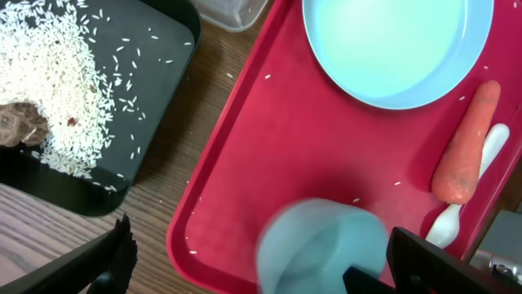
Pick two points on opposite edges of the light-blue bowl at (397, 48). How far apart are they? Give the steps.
Real size: about 16.2 cm
Opposite edges: (315, 54), (479, 54)
Size in pixels = 479 - 315 = 164 px
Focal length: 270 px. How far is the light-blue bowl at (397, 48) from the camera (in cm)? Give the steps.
Distance = focal length * real size / size in pixels = 270 * 16.2 / 164 = 26.7 cm
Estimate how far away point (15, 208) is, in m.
0.236
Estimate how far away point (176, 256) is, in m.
0.246
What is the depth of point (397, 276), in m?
0.089
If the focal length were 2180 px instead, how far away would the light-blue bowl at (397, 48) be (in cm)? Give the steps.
Distance = focal length * real size / size in pixels = 2180 * 16.2 / 164 = 215.3 cm
